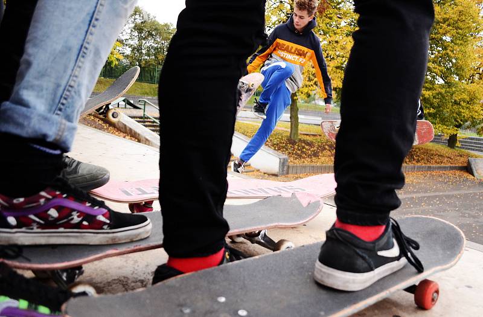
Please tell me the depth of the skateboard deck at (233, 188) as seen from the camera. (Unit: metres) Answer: Around 1.950 m.
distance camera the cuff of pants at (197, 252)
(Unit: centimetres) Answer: 101.1 cm or so.
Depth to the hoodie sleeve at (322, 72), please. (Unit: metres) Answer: Somewhere near 4.158 m.
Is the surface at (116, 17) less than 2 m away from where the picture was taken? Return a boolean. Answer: True
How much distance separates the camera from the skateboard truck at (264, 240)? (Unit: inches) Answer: Depth: 60.2 in.
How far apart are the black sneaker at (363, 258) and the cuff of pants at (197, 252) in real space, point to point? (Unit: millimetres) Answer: Looks like 299 mm.
